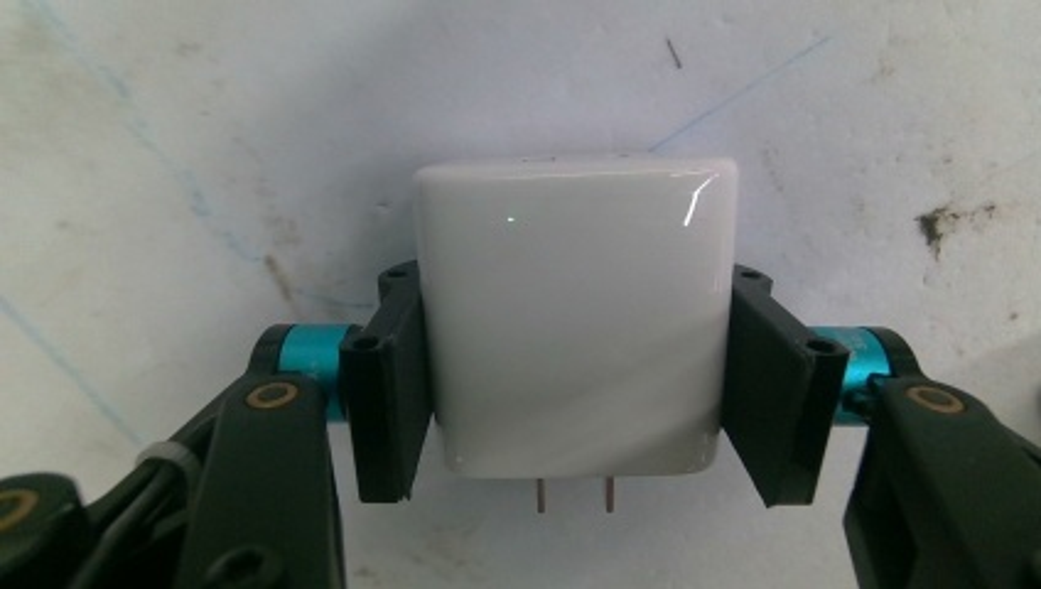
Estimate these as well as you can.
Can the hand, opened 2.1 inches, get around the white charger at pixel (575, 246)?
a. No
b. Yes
b
